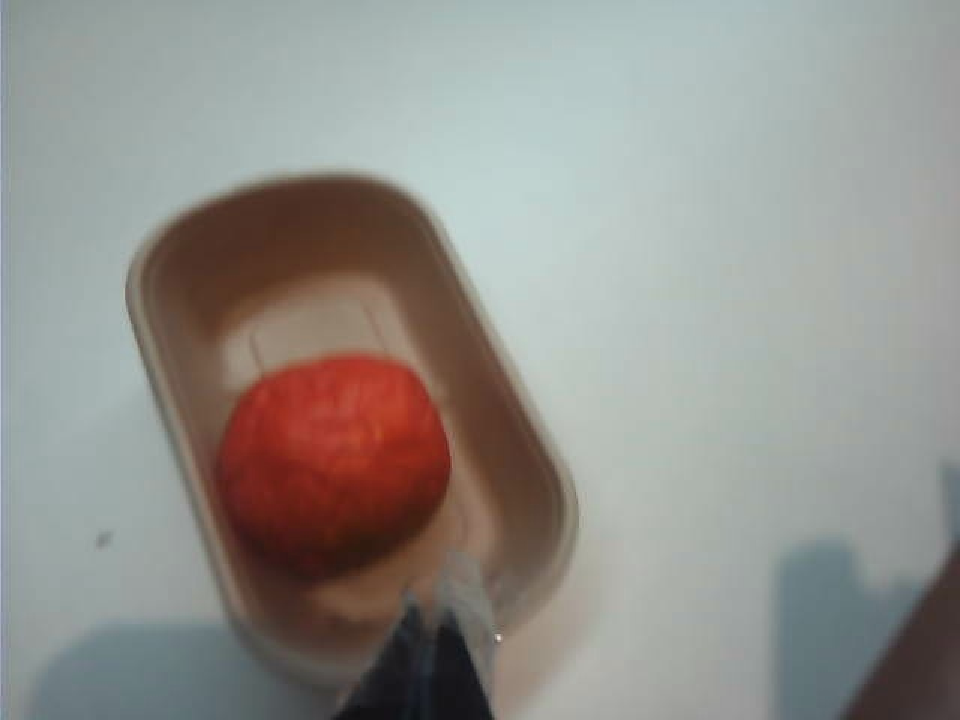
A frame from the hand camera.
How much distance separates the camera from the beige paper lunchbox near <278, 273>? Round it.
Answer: Its depth is about 0.28m.
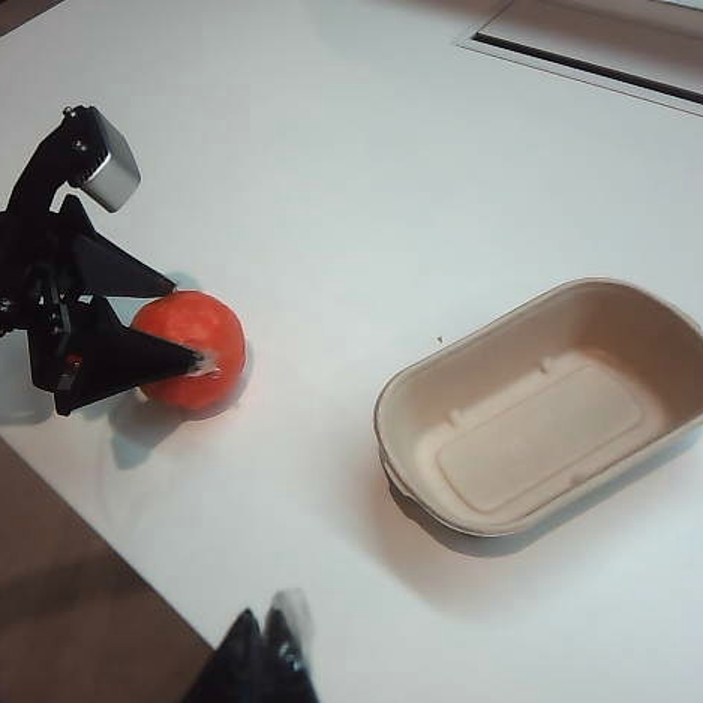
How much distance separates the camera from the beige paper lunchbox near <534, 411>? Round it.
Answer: Its depth is about 0.42m.
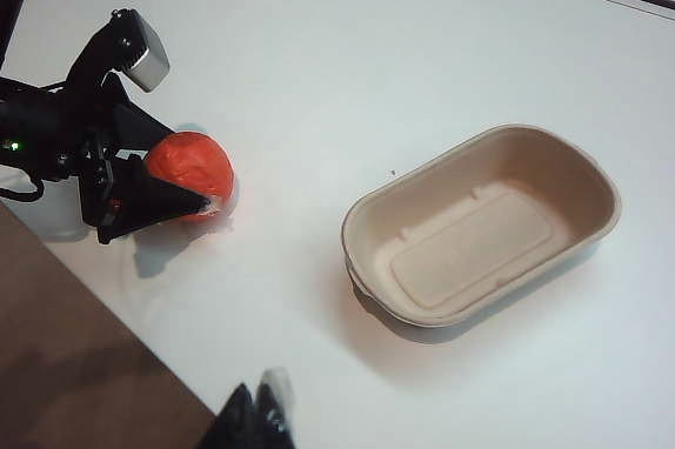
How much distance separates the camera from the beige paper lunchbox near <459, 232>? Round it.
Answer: Its depth is about 0.42m.
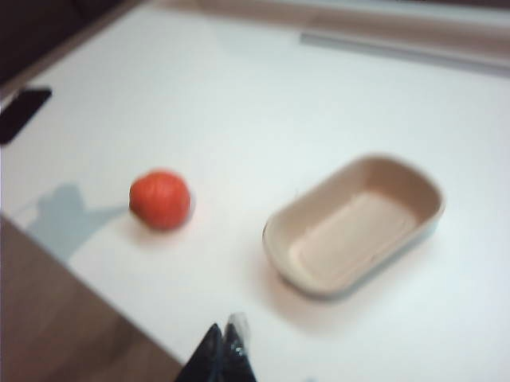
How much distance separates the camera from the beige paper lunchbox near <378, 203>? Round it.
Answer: Its depth is about 0.43m.
